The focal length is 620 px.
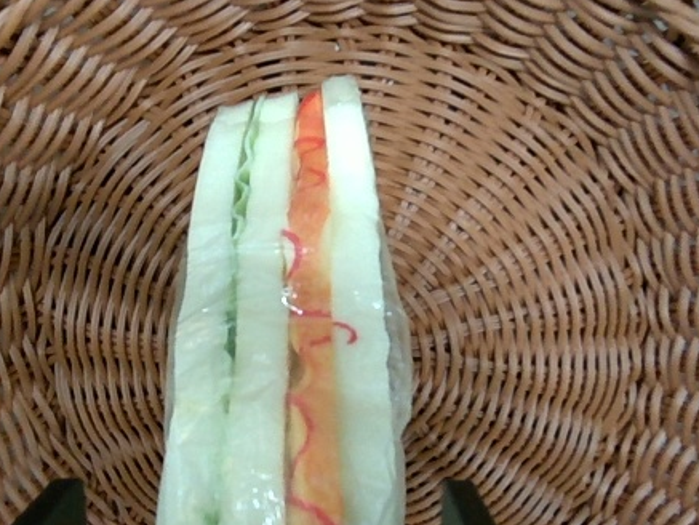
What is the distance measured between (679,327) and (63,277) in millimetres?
215

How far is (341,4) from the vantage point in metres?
0.20

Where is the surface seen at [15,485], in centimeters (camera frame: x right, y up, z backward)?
(-11.8, -7.9, -20.8)

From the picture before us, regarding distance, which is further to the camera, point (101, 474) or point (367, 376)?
point (101, 474)

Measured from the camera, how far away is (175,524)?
116 millimetres

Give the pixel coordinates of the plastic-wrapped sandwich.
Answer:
[283,381]

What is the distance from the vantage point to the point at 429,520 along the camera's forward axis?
0.23m

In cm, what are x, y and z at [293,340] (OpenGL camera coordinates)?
(-1.2, -1.7, -13.5)

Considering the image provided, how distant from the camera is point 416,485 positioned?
0.23 meters

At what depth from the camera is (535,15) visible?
0.19m

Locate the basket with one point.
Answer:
(631, 221)

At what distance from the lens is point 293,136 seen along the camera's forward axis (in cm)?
17.0

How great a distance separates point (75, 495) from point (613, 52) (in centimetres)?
18.5

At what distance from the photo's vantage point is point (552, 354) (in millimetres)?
219

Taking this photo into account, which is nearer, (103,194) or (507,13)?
(507,13)

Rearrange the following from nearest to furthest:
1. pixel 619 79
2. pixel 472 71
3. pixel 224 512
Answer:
pixel 224 512, pixel 619 79, pixel 472 71

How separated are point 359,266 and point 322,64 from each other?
93 mm

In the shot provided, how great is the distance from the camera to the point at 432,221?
217 mm

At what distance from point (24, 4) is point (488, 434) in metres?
0.20
